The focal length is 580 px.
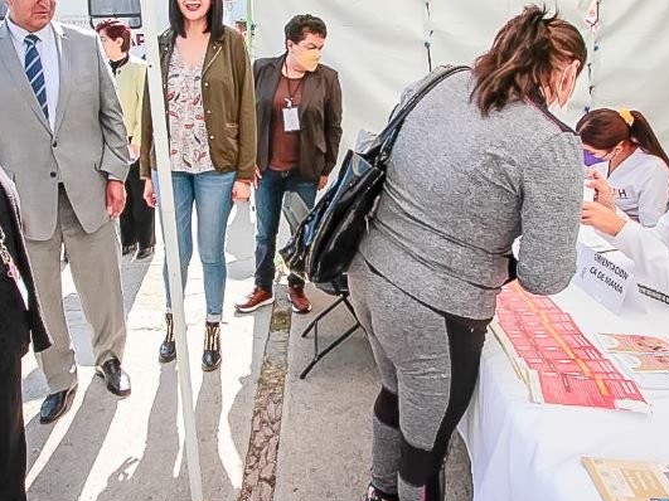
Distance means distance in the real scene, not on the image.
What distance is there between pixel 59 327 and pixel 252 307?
1184 millimetres

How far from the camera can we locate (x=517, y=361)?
1.41 m

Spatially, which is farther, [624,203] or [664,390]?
[624,203]

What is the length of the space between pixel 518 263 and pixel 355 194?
1.30 ft

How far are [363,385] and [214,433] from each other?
681 millimetres

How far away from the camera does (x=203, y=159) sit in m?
2.55

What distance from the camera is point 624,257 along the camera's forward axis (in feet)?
6.04

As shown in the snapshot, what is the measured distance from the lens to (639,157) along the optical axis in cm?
289

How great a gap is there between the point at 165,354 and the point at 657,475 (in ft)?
7.52

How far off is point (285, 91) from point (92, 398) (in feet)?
5.73

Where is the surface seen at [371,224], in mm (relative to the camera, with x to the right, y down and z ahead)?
(91, -65, 1428)

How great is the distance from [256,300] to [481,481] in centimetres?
223

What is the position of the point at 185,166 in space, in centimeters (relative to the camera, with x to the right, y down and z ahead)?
(-65, -37, 258)

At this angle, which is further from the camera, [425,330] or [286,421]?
[286,421]

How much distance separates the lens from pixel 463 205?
1.22 m

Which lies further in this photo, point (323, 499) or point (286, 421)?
point (286, 421)

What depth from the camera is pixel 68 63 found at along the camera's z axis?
2.12 meters

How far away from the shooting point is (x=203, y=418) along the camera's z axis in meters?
2.47

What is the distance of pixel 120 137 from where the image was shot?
229 cm

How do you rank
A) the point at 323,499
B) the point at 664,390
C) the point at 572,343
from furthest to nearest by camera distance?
1. the point at 323,499
2. the point at 572,343
3. the point at 664,390

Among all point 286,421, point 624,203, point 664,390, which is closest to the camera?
point 664,390

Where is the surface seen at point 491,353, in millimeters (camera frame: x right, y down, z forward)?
(397, 256, 1478)

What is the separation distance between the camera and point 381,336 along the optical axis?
1.42m
